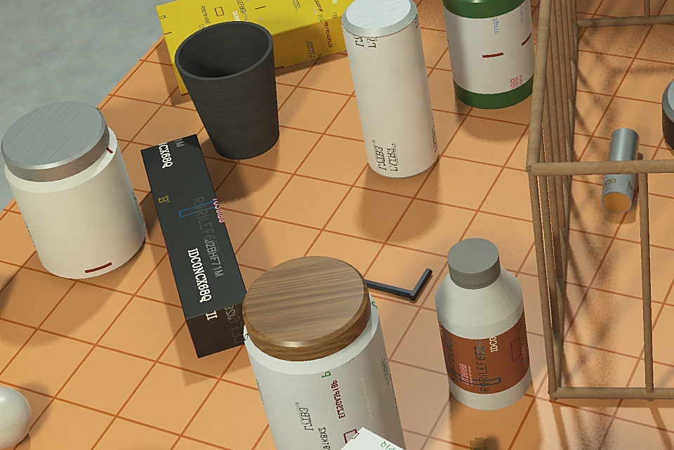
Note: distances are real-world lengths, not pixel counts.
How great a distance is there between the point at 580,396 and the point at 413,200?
0.747ft

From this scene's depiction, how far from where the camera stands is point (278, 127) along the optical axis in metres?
1.128

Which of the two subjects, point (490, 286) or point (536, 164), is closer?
point (536, 164)

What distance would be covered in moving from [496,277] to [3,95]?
176.8 centimetres

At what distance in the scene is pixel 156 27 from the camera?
8.354ft

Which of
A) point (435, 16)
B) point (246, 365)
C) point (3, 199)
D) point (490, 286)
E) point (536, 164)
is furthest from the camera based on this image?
point (3, 199)

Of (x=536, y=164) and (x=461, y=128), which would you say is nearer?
(x=536, y=164)

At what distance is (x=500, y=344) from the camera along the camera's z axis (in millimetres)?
857

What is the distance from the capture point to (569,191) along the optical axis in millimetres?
1023

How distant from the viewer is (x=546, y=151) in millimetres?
886

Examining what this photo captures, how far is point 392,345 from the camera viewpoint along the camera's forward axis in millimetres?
947

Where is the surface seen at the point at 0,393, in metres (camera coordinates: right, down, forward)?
(-0.213, 0.106, 0.918)

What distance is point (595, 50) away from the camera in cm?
115.1

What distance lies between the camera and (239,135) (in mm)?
1099

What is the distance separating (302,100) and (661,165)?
460 mm

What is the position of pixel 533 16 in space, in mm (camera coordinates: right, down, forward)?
(162, -172, 1199)

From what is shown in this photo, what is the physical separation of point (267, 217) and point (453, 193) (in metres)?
0.137
